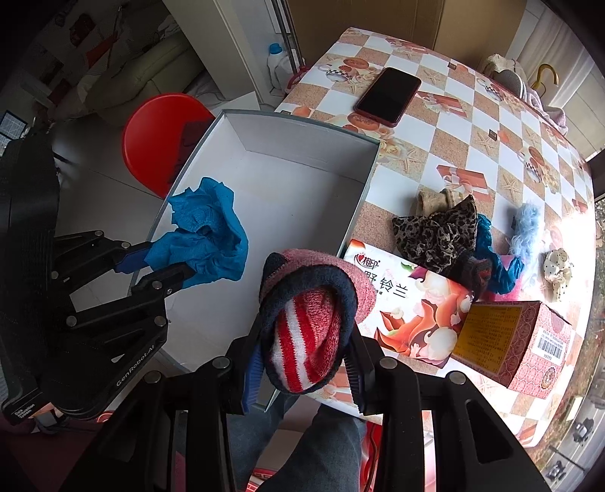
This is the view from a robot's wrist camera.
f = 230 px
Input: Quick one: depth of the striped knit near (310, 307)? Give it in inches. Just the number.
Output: 3.5
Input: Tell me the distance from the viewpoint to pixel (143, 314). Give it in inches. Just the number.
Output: 4.3
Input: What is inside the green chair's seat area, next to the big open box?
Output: The chair is red, not green.
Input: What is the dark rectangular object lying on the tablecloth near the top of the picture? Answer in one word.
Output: Phone
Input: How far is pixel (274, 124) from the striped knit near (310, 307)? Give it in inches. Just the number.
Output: 9.6
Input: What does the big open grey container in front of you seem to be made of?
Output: It seems to be made of cardboard.
